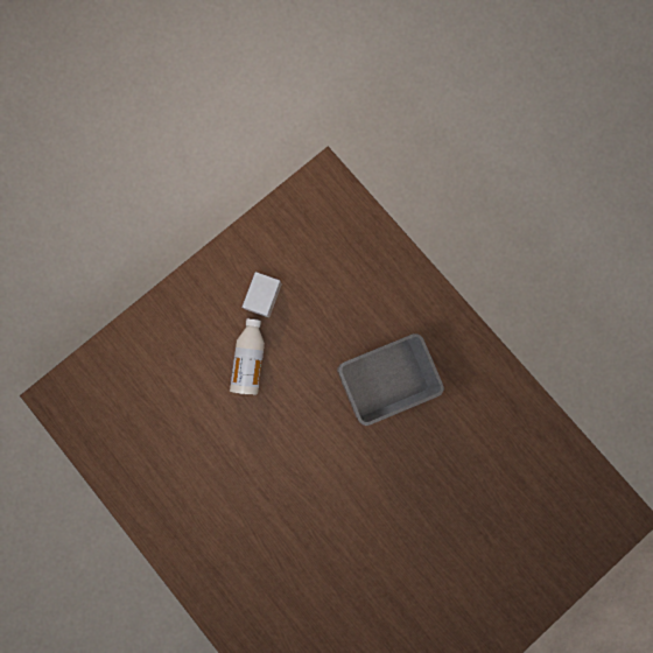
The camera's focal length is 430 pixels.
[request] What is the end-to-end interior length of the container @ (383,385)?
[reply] 6.4 in
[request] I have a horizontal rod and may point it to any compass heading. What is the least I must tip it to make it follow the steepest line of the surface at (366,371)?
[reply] 0 degrees
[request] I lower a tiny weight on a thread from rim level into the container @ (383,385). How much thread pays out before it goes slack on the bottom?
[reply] 4.2 in
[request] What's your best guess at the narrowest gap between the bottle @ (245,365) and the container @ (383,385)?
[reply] 6.3 in
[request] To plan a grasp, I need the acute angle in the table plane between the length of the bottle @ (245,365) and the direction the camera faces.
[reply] 5 degrees
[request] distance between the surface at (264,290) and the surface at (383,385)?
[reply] 12.7 in
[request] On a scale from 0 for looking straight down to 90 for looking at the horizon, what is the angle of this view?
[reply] 6 degrees
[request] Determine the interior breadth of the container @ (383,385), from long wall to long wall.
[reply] 4.5 in
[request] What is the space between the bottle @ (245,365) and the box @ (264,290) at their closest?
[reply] 0.6 in
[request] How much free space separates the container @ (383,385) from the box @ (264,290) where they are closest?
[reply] 7.2 in
